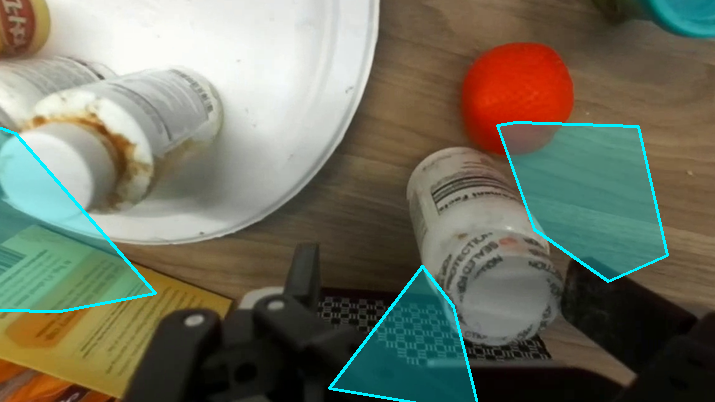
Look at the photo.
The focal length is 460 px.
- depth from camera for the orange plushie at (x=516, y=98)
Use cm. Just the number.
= 17
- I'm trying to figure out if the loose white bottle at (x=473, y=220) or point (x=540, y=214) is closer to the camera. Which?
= loose white bottle at (x=473, y=220)
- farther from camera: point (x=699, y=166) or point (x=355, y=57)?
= point (x=699, y=166)
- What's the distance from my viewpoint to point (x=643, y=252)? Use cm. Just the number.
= 24
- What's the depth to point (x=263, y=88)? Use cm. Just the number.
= 21
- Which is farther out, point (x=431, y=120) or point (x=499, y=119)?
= point (x=431, y=120)
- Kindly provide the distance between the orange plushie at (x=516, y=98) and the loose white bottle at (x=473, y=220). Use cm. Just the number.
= 5
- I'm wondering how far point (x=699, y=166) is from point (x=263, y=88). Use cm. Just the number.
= 21
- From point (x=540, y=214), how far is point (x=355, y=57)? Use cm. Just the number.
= 12
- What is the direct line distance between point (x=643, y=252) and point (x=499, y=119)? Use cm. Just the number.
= 13
